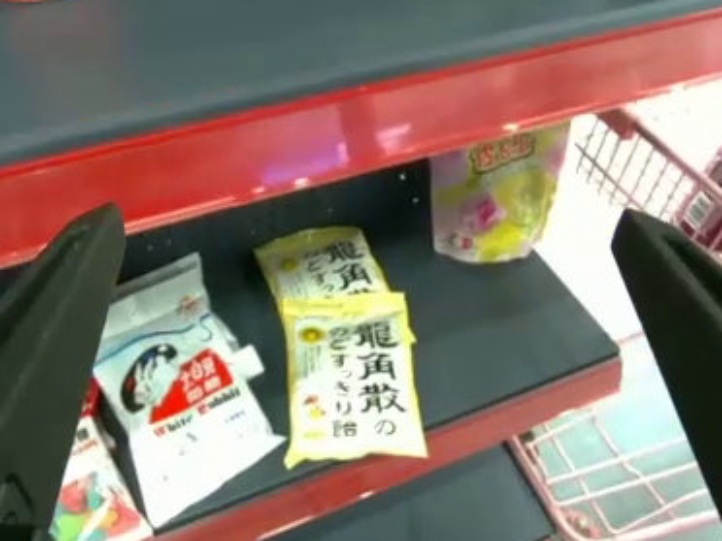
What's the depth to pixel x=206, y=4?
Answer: The camera sees pixel x=206, y=4 at a depth of 0.340 metres.
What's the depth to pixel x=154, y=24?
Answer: The camera sees pixel x=154, y=24 at a depth of 0.324 metres.
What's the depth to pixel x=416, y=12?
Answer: The camera sees pixel x=416, y=12 at a depth of 0.330 metres.
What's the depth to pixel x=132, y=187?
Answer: The camera sees pixel x=132, y=187 at a depth of 0.267 metres.
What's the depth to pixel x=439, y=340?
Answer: The camera sees pixel x=439, y=340 at a depth of 0.699 metres.
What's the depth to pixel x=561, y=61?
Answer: The camera sees pixel x=561, y=61 at a depth of 0.326 metres.
